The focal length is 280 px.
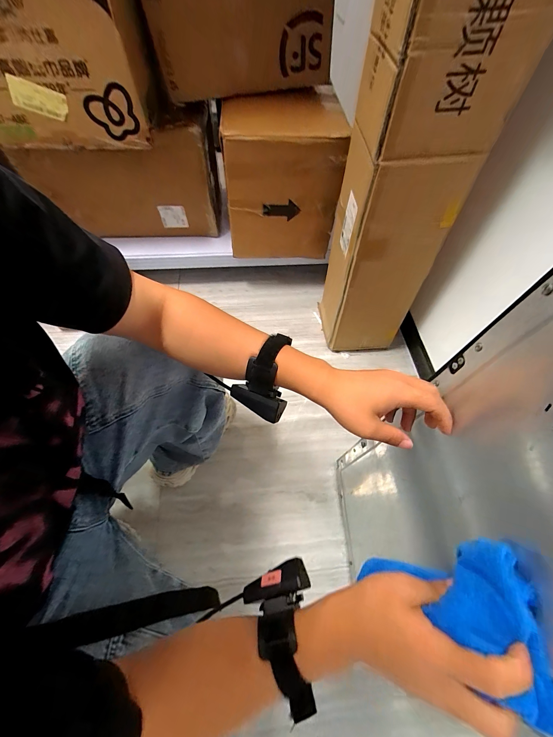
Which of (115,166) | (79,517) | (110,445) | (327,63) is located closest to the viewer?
(79,517)

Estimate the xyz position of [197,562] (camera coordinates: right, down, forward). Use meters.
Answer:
(-0.182, 0.448, 0.655)

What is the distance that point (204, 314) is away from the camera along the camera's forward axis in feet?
1.071

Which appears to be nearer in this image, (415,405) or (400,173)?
(415,405)

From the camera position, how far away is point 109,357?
1.273 feet

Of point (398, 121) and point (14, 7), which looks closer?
point (398, 121)

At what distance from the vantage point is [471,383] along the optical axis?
0.277 metres

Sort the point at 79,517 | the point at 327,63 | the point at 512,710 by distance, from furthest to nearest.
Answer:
1. the point at 327,63
2. the point at 79,517
3. the point at 512,710

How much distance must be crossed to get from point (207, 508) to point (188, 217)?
872 mm

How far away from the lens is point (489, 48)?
0.380 m

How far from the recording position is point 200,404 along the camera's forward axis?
0.449 meters

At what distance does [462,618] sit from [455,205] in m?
0.633

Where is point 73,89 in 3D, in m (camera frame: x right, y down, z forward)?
(-0.416, -0.571, 0.580)

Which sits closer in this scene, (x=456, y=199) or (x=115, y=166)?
(x=456, y=199)

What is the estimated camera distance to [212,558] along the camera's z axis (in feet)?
2.167

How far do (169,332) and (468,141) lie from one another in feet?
1.870

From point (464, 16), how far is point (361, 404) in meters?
0.516

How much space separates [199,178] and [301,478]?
896mm

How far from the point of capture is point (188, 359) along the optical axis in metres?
0.335

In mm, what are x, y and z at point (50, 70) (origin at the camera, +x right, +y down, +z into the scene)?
(-442, -584, 555)

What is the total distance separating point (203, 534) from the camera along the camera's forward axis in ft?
2.256

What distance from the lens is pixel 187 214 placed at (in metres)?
0.911

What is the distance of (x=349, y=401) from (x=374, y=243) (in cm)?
43.9
